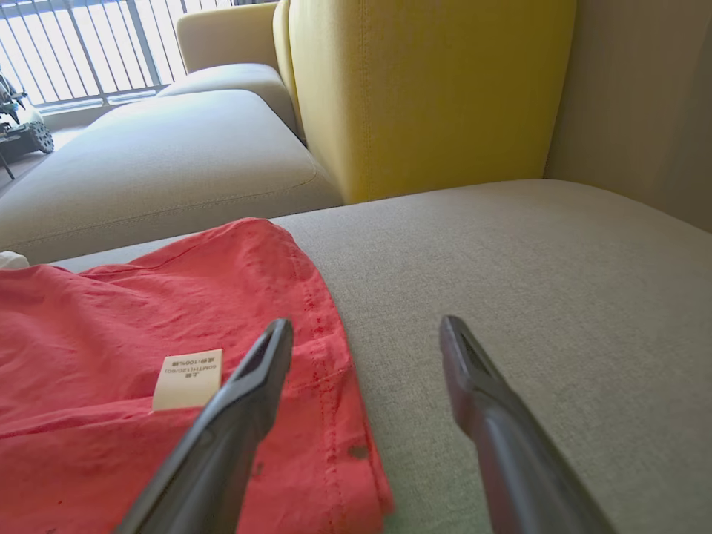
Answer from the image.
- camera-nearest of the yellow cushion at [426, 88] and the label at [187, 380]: label
